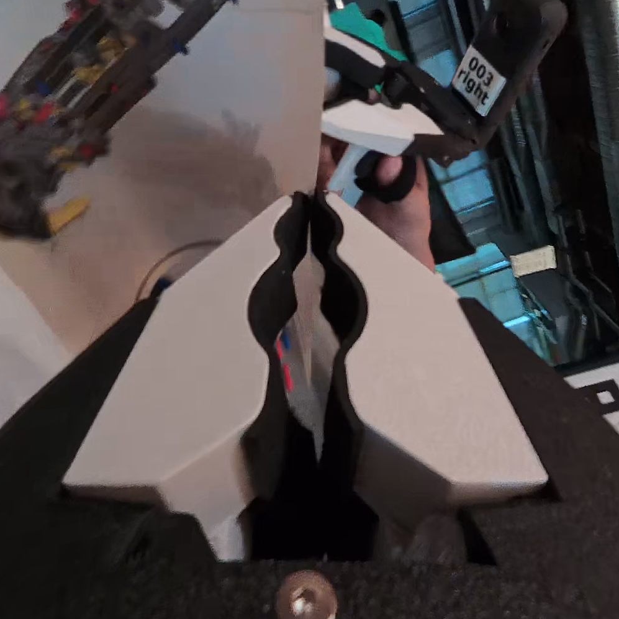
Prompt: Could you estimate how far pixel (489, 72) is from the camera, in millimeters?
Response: 310

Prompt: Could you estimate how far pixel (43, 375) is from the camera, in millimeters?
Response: 164

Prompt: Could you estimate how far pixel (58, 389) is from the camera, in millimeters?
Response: 79

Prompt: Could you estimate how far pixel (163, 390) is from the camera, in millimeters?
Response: 80

